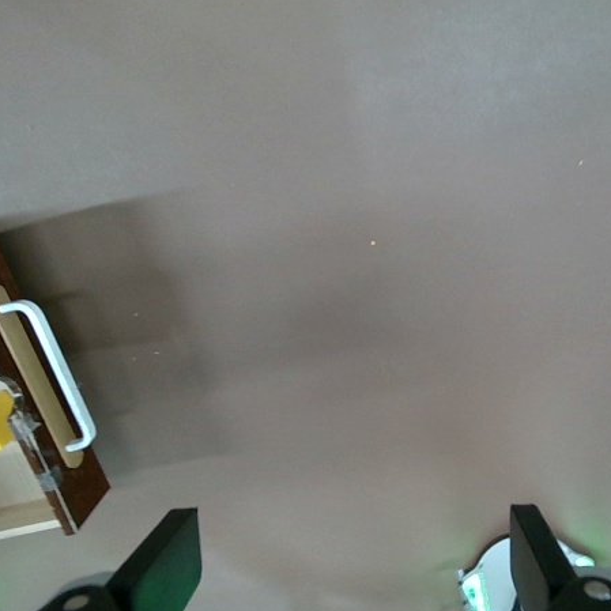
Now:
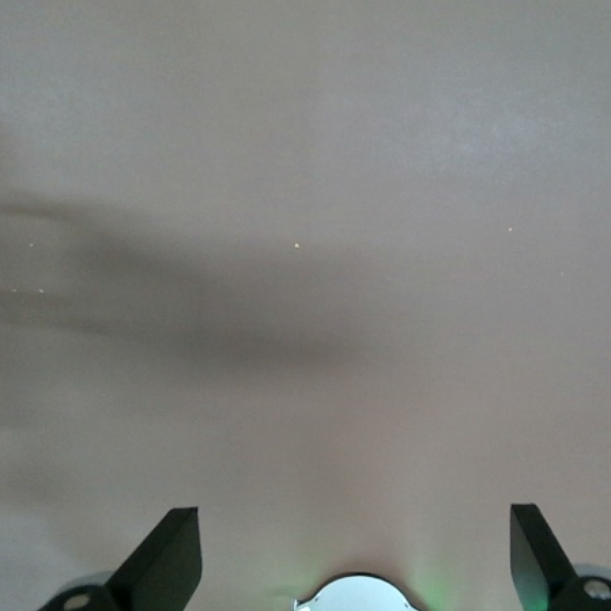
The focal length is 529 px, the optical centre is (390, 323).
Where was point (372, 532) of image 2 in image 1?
[517, 492]
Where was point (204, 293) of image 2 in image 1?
[300, 312]
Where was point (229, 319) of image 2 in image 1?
[329, 330]
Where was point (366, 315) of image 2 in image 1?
[458, 289]
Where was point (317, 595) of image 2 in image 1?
[480, 561]
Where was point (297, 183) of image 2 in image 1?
[356, 182]
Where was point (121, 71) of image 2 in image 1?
[166, 129]
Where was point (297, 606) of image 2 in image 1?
[463, 575]
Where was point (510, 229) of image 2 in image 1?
[581, 162]
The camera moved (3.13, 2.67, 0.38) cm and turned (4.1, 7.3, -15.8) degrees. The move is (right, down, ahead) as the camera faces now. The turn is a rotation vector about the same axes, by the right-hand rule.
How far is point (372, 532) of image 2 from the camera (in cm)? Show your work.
In image 1: (517, 492)
Lens distortion: small
Without the rotation = (517, 492) rotated by (-4.1, -7.3, 15.8) degrees = (395, 551)
Parallax in x = 395 − 372 = 23 px
Pixels from centre = 395 − 390 = 5 px
Depth = (focal length × move right − pixels from centre × move ahead) ÷ parallax = (529 × 3.13 − 5 × 0.38) ÷ 23 = (1655.77 − 1.9) ÷ 23 = 1653.87 ÷ 23 = 71.9 cm
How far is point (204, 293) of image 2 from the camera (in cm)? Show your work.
In image 1: (300, 312)
Lens distortion: small
Without the rotation = (300, 312) rotated by (-4.1, -7.3, 15.8) degrees = (231, 315)
Parallax in x = 231 − 204 = 27 px
Pixels from centre = 231 − 390 = -159 px
Depth = (focal length × move right − pixels from centre × move ahead) ÷ parallax = (529 × 3.13 − (-159) × 0.38) ÷ 27 = (1655.77 − (-60.42)) ÷ 27 = 1716.19 ÷ 27 = 63.6 cm
